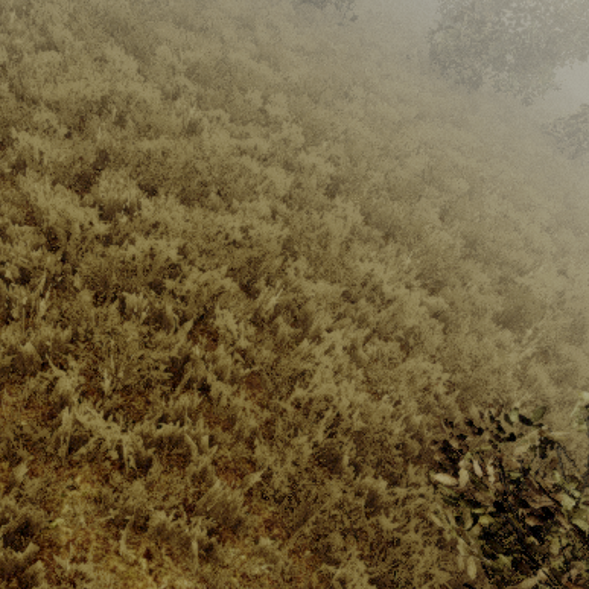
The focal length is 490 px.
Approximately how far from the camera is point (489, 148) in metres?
14.8

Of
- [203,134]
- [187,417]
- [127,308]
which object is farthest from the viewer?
[203,134]

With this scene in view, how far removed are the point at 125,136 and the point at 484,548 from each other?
6.40m

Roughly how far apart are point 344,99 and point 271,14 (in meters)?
4.47

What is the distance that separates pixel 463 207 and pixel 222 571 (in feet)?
27.6

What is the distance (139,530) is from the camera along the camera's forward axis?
3254 mm

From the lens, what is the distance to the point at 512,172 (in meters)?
13.9

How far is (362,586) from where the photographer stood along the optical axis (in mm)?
3237

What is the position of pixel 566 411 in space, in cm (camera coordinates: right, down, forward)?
(339, 147, 583)

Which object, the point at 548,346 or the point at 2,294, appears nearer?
the point at 2,294

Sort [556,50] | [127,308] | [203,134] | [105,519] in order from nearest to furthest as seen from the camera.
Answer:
[105,519] → [127,308] → [203,134] → [556,50]

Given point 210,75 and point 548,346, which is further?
point 210,75

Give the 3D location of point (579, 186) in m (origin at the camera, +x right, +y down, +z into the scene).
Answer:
(9.35, -3.45, 16.28)

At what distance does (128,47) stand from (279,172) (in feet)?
14.0

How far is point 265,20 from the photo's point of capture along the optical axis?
49.5 ft

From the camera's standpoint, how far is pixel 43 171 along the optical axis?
219 inches

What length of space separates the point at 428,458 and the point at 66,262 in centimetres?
403

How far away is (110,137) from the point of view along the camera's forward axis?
636cm

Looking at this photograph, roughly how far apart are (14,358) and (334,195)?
245 inches

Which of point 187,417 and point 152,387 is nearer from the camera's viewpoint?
point 187,417

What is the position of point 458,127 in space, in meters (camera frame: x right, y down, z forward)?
(5.03, -4.99, 15.45)

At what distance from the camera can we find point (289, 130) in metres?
8.64

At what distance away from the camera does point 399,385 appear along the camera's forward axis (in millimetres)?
4938
